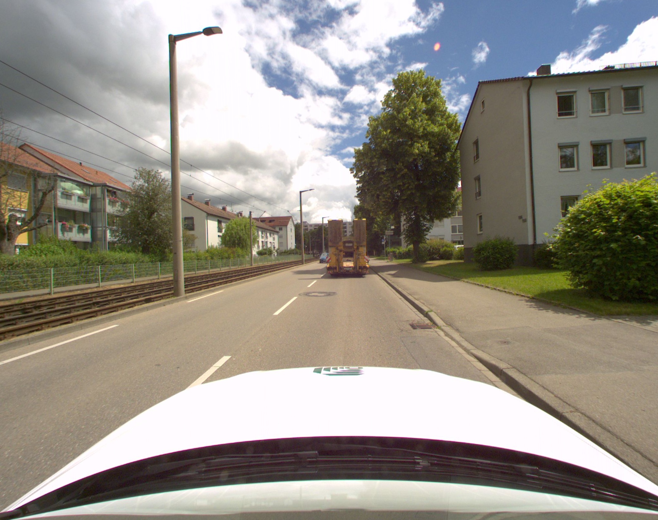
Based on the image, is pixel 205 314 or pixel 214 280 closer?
pixel 205 314

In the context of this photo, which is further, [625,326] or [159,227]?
[159,227]

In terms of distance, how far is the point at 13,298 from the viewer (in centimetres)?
1226

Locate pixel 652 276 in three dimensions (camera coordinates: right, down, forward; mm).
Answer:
(6370, 317, 5918)

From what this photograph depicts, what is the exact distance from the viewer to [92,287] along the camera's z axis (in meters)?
15.9

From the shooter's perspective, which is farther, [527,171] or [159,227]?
[159,227]

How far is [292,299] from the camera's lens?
992 cm

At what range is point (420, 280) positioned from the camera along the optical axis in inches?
553

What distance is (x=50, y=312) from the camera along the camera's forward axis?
912 centimetres

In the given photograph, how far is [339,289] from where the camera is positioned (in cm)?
1243

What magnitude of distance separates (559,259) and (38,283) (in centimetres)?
2193

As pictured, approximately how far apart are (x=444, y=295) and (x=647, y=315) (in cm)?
445

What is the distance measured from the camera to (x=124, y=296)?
1311 cm

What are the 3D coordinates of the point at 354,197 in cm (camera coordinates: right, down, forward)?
(222, -524, 2588)

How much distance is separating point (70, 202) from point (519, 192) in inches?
1303

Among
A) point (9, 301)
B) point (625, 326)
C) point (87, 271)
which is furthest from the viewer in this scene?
point (87, 271)

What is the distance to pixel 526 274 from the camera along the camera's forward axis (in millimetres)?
12785

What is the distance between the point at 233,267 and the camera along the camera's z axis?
34.5 meters

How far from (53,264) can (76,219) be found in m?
14.6

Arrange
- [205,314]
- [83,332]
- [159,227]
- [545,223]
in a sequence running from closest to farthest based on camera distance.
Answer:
[83,332]
[205,314]
[545,223]
[159,227]

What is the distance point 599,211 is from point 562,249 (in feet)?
3.56

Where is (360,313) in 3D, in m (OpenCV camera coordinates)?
(0.75, 1.28, 7.40)

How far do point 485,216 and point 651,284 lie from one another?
594 inches
